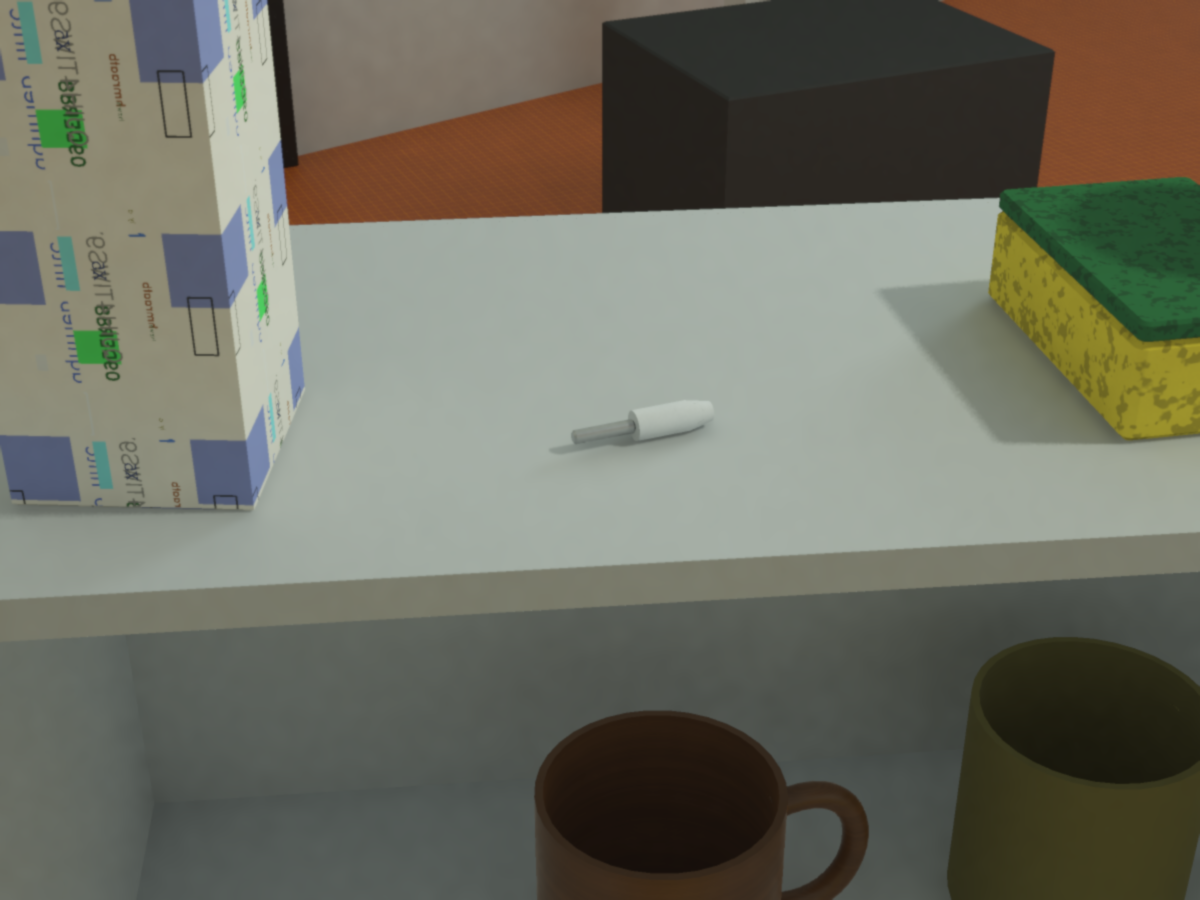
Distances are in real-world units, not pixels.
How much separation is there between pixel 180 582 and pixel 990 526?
202mm

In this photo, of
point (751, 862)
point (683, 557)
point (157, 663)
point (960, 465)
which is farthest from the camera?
point (157, 663)

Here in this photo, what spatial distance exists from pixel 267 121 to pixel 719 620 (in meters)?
0.334

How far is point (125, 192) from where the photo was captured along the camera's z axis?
0.397m

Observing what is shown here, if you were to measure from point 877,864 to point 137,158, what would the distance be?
0.439 meters

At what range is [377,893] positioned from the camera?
2.225 feet

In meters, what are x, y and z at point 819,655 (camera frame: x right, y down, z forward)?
(0.093, 0.087, 0.721)

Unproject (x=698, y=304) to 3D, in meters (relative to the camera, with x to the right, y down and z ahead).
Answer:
(0.032, -0.047, 0.549)

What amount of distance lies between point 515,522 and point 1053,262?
0.607 ft

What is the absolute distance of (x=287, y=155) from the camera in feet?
12.964

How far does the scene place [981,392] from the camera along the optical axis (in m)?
0.496

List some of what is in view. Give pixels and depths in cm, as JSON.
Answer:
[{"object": "sponge", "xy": [1110, 294], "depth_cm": 46.8}]

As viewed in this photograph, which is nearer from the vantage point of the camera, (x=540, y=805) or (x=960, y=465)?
(x=960, y=465)

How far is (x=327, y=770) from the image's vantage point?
0.725 m

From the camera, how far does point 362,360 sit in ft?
1.687

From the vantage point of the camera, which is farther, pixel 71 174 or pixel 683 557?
pixel 683 557

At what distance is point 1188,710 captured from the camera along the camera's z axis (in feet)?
2.130

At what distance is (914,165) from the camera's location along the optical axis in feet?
9.965
